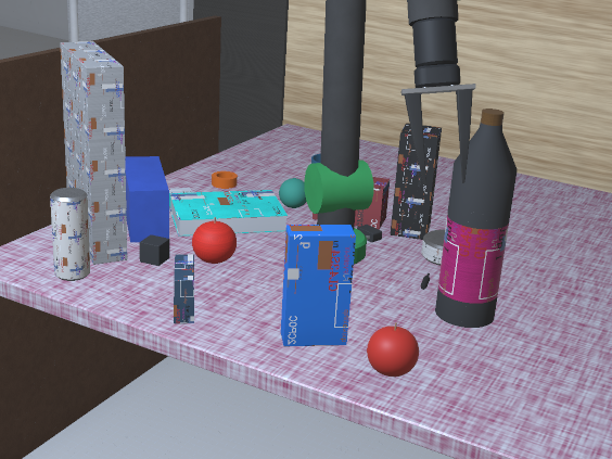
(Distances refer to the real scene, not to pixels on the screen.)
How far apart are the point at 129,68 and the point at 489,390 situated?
3.872 ft

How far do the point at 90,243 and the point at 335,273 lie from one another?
44.7cm

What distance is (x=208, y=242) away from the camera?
1426 millimetres

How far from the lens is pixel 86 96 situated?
1337mm

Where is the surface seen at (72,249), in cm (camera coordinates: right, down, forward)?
(-34.7, 2.9, 135.5)

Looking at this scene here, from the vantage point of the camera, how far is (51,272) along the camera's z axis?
4.595 ft

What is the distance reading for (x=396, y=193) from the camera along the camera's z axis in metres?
1.585

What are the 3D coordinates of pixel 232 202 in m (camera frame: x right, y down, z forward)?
(-0.132, -0.049, 1.638)

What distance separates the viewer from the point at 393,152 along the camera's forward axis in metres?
2.071

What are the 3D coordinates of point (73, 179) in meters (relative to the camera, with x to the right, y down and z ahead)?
(-0.382, -0.082, 1.498)

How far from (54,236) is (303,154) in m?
0.777

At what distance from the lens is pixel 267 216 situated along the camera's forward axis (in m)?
1.586

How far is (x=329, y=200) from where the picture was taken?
4.713 feet

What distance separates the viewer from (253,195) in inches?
65.93

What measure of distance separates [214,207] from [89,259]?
0.288 metres

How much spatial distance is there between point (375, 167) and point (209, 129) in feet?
1.822

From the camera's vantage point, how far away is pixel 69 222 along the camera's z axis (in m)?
1.339
